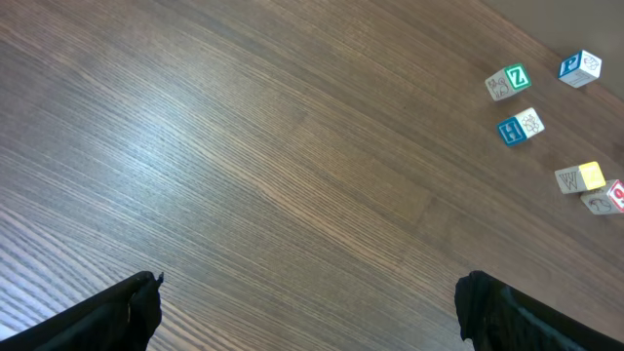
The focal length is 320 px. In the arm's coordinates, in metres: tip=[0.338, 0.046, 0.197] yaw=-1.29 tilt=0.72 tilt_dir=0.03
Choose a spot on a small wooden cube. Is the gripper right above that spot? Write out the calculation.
Small wooden cube: pixel (579, 178)
Where the gripper would land: (265, 263)
Error right in the picture: about 0.358 m
Error up in the picture: about 0.094 m
Picture right, in the arm's axes = (cos(yaw), sin(yaw)) = (cos(-1.29), sin(-1.29)) = (0.277, -0.961)
Picture up, in the arm's axes = (-sin(yaw), cos(yaw)) = (0.961, 0.277)
Move = error right * picture right + error up * picture up = 0.358 * (0.277, -0.961) + 0.094 * (0.961, 0.277) = (0.190, -0.318) m
Goal = tip + move = (0.338, 0.046) + (0.190, -0.318) = (0.528, -0.272) m
Distance to move = sqrt(0.190^2 + (-0.318)^2) = 0.370 m
Lined up (within 0.02 m)? 0.370 >= 0.02, so no
